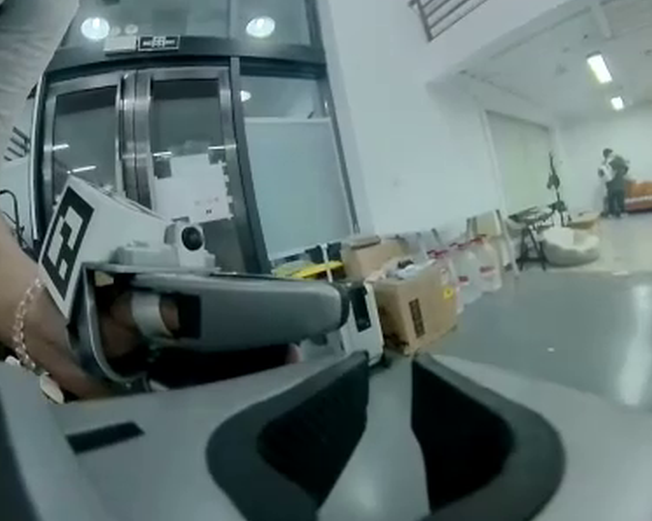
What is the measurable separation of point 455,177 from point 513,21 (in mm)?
1845

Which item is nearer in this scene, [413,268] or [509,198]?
[413,268]

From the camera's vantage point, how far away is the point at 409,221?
2537 mm

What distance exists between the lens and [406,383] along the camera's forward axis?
4.370 feet

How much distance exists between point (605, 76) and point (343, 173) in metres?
3.94

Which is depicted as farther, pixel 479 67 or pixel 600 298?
pixel 479 67

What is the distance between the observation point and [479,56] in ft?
6.35

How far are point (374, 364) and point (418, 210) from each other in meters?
1.67

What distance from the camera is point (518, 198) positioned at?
365.3 centimetres

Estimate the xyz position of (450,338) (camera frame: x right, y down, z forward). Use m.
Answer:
(0.816, 0.553, 1.635)

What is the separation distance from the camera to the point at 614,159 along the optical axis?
344.7 centimetres

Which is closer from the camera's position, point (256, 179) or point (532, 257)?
point (256, 179)

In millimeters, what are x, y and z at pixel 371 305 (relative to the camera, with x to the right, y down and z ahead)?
(252, 257, 1486)

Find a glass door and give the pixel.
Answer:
(196, 177)

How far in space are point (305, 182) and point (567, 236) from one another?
376.5 centimetres

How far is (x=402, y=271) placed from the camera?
66.59 inches

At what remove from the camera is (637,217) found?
315.9 cm

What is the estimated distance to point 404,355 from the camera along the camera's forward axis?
1.61 meters
